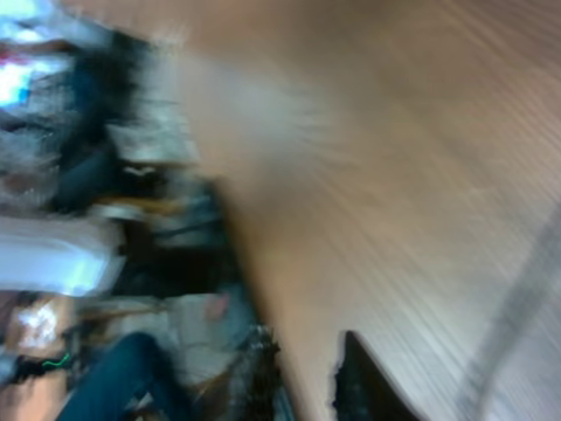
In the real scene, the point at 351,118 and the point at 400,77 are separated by 64 mm, point to point.
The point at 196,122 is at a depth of 684 mm.
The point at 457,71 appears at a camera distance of 288 mm.
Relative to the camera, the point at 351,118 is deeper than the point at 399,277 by 64 mm.
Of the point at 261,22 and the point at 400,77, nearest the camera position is the point at 400,77.
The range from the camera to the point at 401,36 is 336 mm.
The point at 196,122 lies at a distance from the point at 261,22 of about 218 mm.
